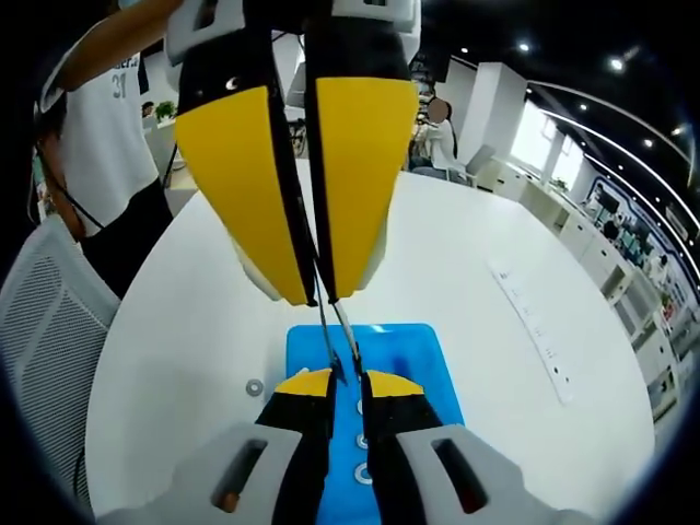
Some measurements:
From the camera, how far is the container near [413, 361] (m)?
0.197 m.

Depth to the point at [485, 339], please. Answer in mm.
251 mm.

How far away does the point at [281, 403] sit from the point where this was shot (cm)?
7.1 cm.

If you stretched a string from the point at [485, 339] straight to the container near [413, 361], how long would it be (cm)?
12.4 cm.

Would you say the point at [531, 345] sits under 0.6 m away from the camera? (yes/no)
Yes.

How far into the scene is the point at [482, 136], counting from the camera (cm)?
304.8 cm.

